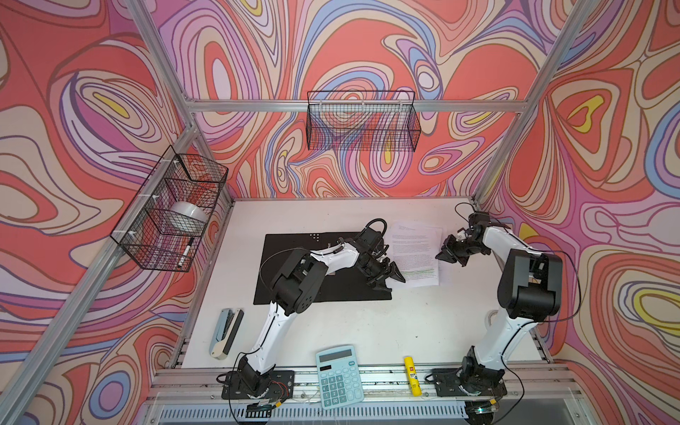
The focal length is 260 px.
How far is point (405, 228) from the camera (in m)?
1.127
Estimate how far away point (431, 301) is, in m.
0.918
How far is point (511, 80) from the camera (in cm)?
88.2
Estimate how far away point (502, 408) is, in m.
0.701
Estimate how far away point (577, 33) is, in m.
0.754
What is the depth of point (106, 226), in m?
0.595
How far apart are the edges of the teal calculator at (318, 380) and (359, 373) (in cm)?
11.9
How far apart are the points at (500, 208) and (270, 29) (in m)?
1.087
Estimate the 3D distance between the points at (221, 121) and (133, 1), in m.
0.368
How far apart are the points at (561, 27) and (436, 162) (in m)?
0.541
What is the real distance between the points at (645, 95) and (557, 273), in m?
0.461
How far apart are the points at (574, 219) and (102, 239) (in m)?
1.240
